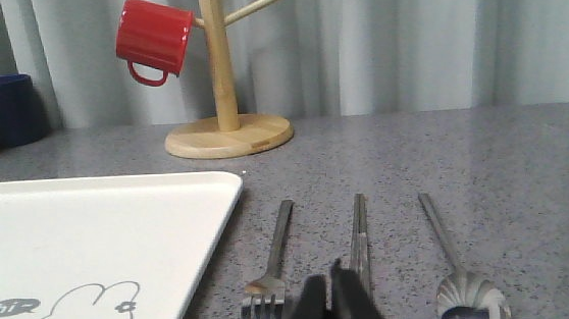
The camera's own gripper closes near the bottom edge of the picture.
**How far must I translate sideways so my jaws align with the spoon seen at (465, 291)? Measure in inches. Reply in plain English.**
The side-to-side move that centers the gripper on the spoon seen at (465, 291) is 3.0 inches to the right.

**Which way is the fork seen at (270, 271), left or right of the gripper jaws? Reply in plain English.**
With the gripper as reference, the fork seen at (270, 271) sits to the left.

**Tell me the along-axis distance from the gripper's tips to the spoon seen at (465, 291). Measure in inches. Reply in plain English.**
In the gripper's forward direction, the gap from the tips to the spoon seen at (465, 291) measures 5.6 inches.

